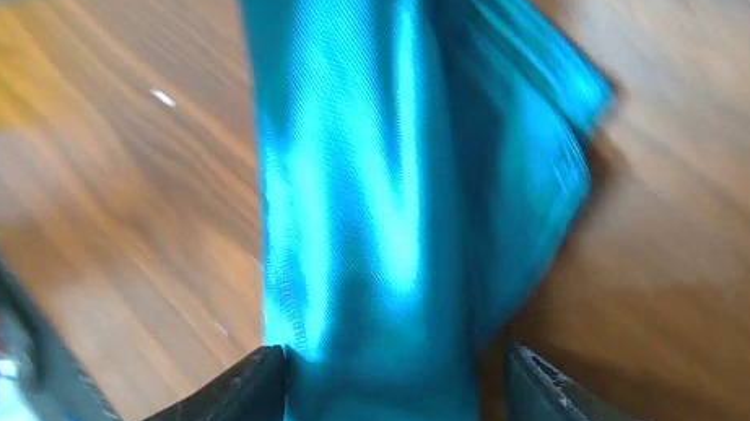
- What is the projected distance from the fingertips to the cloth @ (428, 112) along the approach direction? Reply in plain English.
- The axial distance from the jaws to the cloth @ (428, 112) is 0.022 metres.
